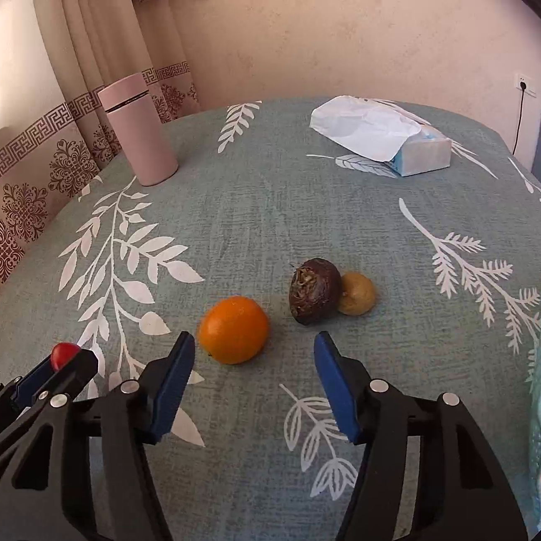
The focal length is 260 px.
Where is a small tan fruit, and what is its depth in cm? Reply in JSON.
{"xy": [357, 294], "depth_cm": 14.1}
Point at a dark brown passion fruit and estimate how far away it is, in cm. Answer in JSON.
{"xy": [314, 296], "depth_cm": 13.9}
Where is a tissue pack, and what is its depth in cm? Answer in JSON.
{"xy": [384, 133], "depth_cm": 21.1}
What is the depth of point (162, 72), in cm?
70.8
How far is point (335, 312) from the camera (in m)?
0.160
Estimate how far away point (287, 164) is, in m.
0.281
